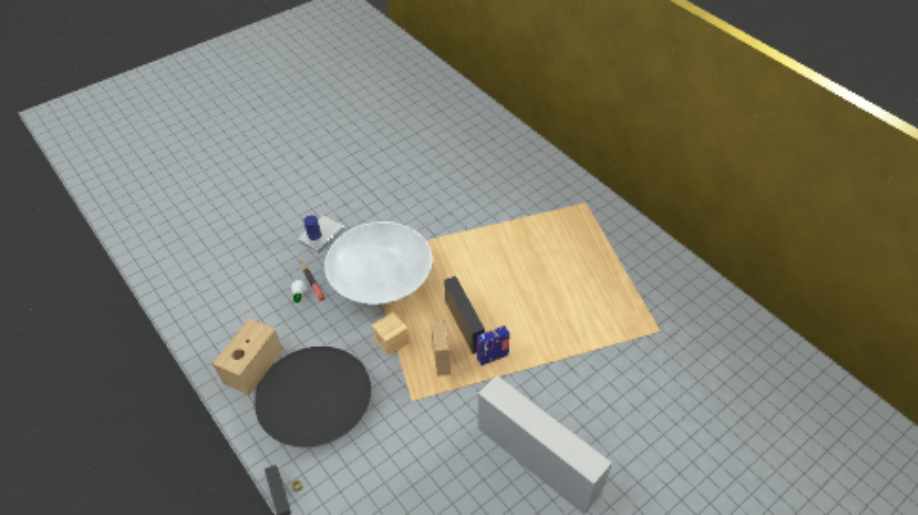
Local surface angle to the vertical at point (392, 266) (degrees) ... 88
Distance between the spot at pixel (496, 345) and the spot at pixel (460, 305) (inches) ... 3
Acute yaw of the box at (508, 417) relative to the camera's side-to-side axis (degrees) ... 43
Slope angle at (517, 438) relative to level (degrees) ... 89
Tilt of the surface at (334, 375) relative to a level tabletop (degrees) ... 1
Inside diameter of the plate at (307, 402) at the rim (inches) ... 6
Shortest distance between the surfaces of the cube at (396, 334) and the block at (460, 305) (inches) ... 3
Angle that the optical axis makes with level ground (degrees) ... 49
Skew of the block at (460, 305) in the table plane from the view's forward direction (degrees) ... 22
